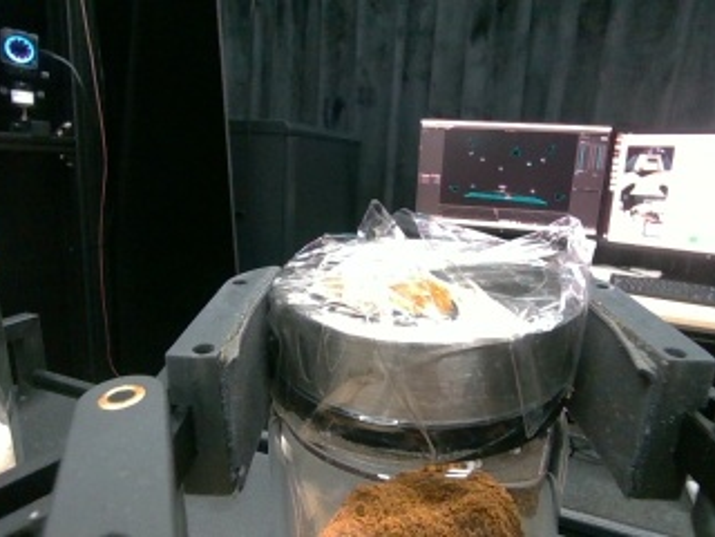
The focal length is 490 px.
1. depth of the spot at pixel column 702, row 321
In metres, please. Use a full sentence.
The spot at pixel column 702, row 321 has a depth from the camera of 1.129 m.
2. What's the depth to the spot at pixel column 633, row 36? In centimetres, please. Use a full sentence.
From the lens, the spot at pixel column 633, row 36 is about 168.4 cm away.
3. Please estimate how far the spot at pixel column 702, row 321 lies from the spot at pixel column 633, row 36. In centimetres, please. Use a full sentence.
The distance separating the spot at pixel column 702, row 321 and the spot at pixel column 633, row 36 is roughly 110.9 cm.
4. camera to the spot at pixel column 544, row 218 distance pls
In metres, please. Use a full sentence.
The distance from the camera to the spot at pixel column 544, row 218 is 1.722 m.
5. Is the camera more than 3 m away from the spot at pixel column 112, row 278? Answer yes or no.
No.
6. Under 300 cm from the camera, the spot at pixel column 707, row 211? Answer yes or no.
Yes.
